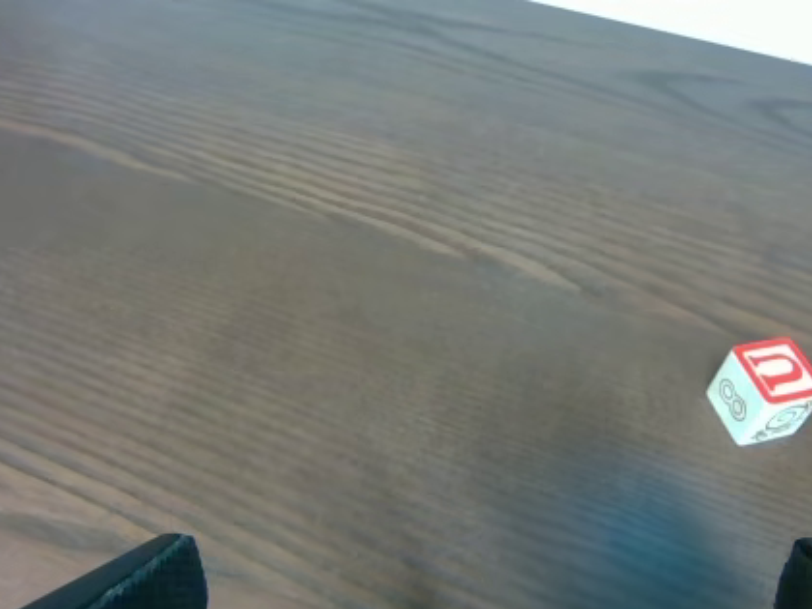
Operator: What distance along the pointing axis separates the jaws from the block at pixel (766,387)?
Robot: 5.8 inches.
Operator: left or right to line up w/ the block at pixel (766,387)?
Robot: Right.
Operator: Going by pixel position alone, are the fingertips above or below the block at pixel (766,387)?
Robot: Below.
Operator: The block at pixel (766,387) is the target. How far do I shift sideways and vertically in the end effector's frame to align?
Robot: Right by 4.4 inches, then down by 2.0 inches.
